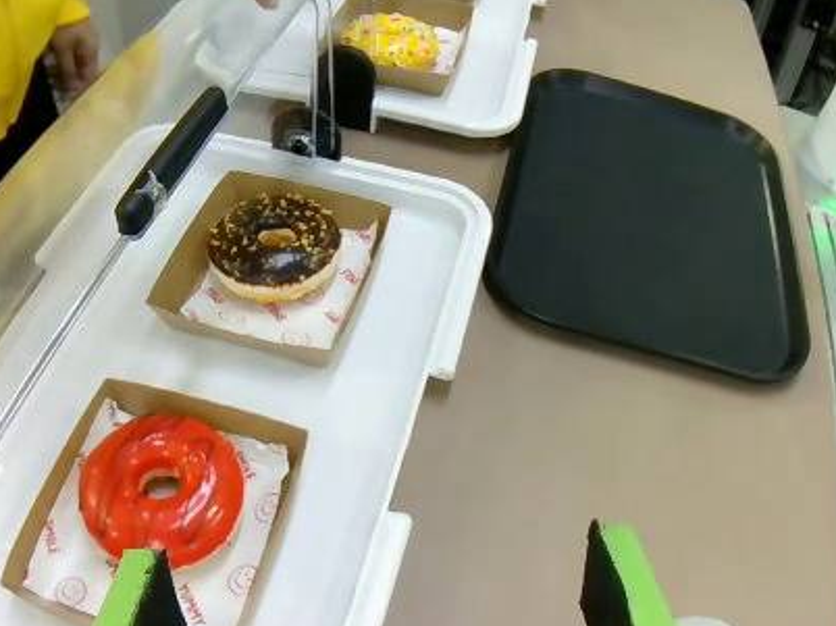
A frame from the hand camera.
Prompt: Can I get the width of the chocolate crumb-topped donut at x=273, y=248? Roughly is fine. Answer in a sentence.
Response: The span of the chocolate crumb-topped donut at x=273, y=248 from edge to edge is 89 mm.

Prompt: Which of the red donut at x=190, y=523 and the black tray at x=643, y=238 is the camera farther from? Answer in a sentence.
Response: Seen from the camera, of the red donut at x=190, y=523 and the black tray at x=643, y=238 the further one is the black tray.

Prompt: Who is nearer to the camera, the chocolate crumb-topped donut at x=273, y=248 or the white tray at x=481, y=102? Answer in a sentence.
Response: Of the chocolate crumb-topped donut at x=273, y=248 and the white tray at x=481, y=102, the shallower in depth is the chocolate crumb-topped donut.

